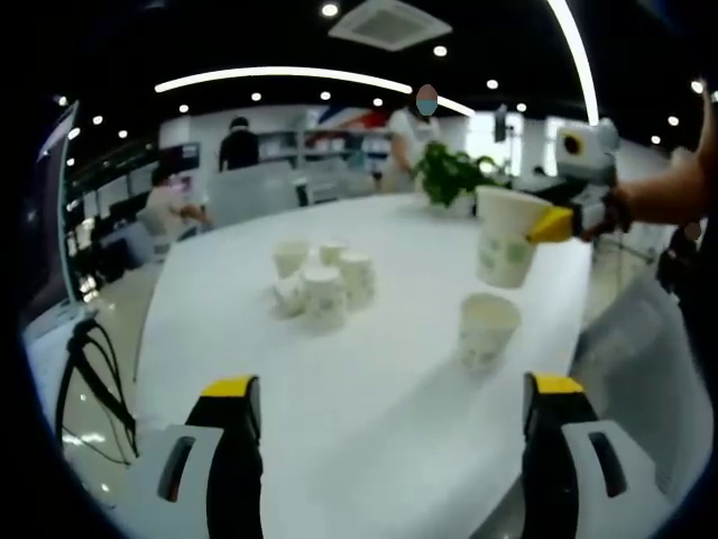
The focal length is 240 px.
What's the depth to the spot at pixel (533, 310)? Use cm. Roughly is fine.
About 37 centimeters
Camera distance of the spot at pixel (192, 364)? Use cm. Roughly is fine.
About 25 centimeters
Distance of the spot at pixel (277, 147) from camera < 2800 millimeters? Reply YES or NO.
NO
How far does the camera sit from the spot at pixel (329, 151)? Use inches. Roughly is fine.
About 198 inches
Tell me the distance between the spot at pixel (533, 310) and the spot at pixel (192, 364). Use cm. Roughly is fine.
About 56 centimeters
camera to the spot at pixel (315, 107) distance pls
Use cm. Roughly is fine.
About 441 centimeters
